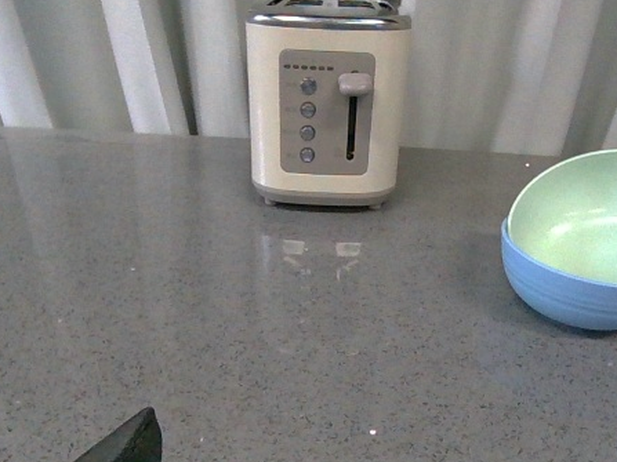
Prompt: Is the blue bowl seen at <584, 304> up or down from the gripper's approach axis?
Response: Down.

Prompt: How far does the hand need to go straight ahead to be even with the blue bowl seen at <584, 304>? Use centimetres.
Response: 25.5 centimetres.

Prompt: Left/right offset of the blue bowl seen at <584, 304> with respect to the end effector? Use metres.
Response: Right 0.165 metres.

